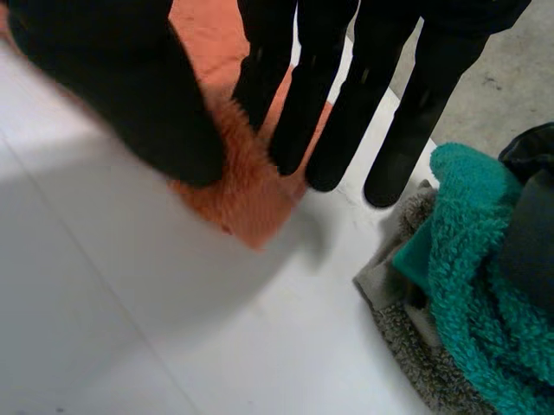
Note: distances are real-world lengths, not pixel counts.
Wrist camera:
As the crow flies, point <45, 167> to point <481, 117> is 55.6 centimetres.
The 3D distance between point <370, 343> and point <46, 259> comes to 13.5 centimetres.
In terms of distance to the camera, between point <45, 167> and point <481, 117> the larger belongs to point <481, 117>.
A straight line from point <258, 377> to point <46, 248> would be 7.6 centimetres long.
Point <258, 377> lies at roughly 11.2 centimetres from the camera.
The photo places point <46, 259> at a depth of 9.1 centimetres.
